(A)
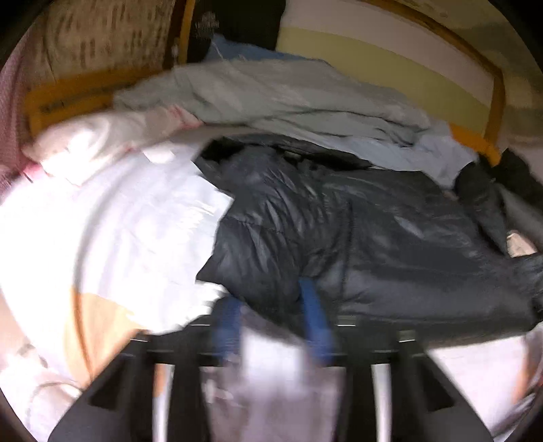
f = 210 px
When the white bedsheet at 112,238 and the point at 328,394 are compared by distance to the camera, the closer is the point at 328,394.
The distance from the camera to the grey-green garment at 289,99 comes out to 0.577 m.
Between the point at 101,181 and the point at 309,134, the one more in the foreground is the point at 101,181.
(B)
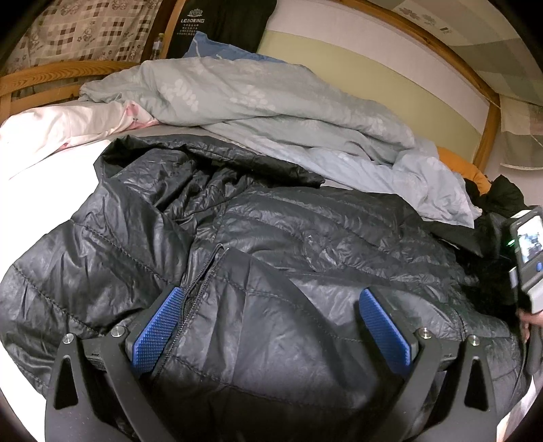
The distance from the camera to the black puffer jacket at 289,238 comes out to 0.186 m.
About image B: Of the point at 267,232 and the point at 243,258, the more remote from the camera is the point at 267,232.
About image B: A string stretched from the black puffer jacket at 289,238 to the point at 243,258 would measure 0.060 m.
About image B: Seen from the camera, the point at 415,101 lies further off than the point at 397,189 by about 0.295 m.
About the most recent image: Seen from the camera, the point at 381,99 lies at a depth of 0.803 m.
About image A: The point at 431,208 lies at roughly 0.295 m from the camera.
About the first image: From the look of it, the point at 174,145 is 0.434 m from the camera.
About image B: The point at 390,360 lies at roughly 0.066 m from the camera.
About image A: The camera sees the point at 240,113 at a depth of 0.601 m.
